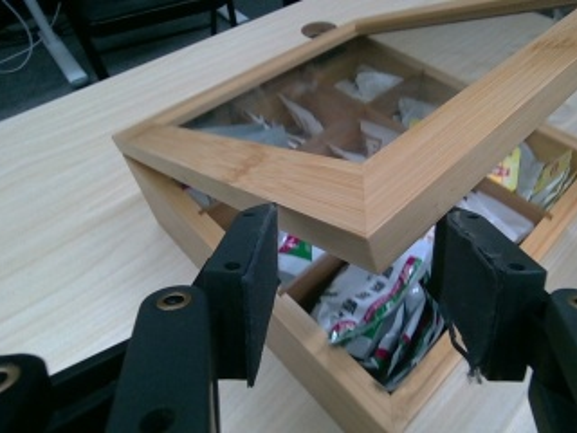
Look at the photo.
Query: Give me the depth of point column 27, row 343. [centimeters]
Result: It's roughly 26.6 cm from the lens.
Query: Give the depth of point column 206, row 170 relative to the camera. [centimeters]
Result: Its depth is about 17.7 cm.
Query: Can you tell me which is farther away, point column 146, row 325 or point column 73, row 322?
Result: The more distant is point column 73, row 322.
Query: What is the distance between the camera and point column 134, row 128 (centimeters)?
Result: It's about 26.4 cm away.
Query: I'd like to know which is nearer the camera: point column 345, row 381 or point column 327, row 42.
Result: The nearer one is point column 345, row 381.
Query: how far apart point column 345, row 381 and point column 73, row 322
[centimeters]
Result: I get 20.0 cm.
